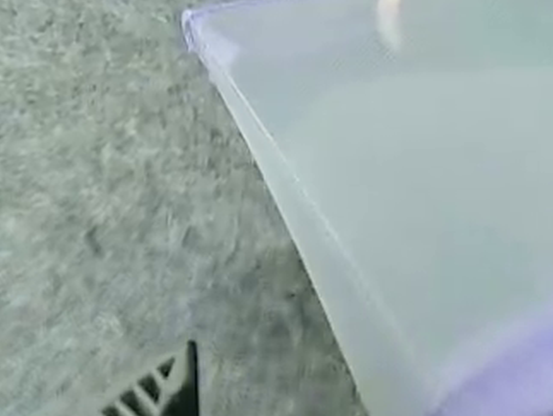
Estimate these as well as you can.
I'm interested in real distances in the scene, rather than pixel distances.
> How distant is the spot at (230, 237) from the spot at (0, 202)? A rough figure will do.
It comes to 8 centimetres.
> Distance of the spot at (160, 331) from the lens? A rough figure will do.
Somewhere near 25 centimetres.
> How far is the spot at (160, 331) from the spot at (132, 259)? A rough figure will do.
Best guess: 3 centimetres.
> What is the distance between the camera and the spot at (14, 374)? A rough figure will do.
The spot at (14, 374) sits about 24 centimetres away.
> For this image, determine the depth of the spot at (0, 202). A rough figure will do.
About 26 centimetres from the camera.
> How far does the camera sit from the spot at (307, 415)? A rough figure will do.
Roughly 24 centimetres.
